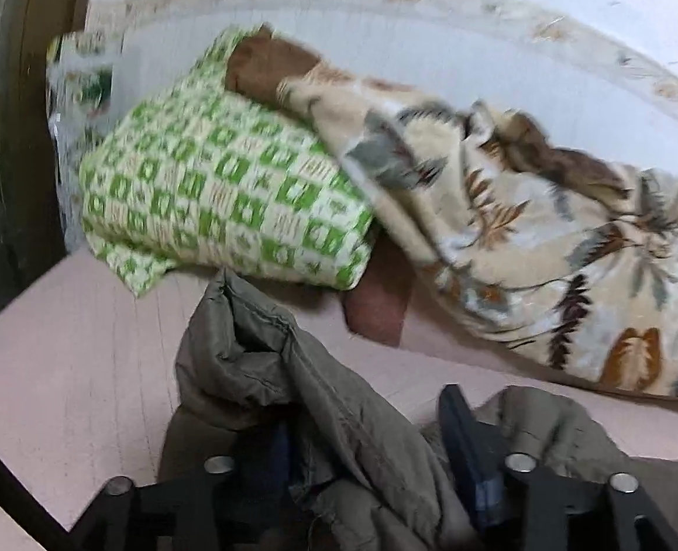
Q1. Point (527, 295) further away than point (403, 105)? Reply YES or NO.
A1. NO.

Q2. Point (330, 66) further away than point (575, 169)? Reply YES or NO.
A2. YES.

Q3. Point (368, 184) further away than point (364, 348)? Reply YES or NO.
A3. NO.

